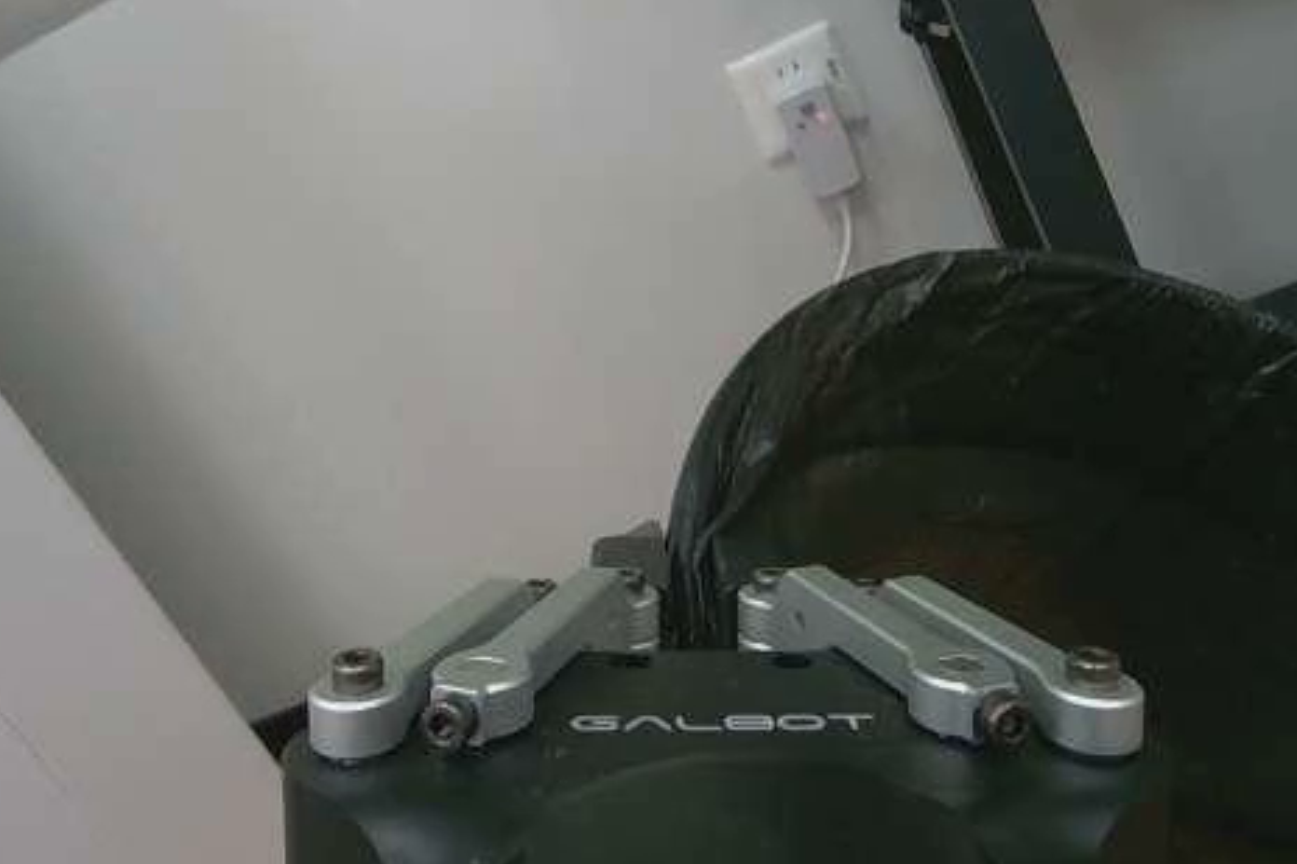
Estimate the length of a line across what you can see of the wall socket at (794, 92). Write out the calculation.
Actual size ≈ 8.3 cm
Opposite edges: (747, 115), (846, 69)
Size in the image = √((846 − 747)² + (115 − 69)²) = 109 px
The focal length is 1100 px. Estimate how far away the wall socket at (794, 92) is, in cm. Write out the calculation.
Depth = focal length × actual size / size in the image = 1100 × 8.3 / 109 = 83.8 cm
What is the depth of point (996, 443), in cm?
32.3
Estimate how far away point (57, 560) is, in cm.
69.7
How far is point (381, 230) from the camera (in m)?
0.90
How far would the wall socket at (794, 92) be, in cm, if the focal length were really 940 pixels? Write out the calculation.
Depth = focal length × actual size / size in the image = 940 × 8.3 / 109 = 71.6 cm
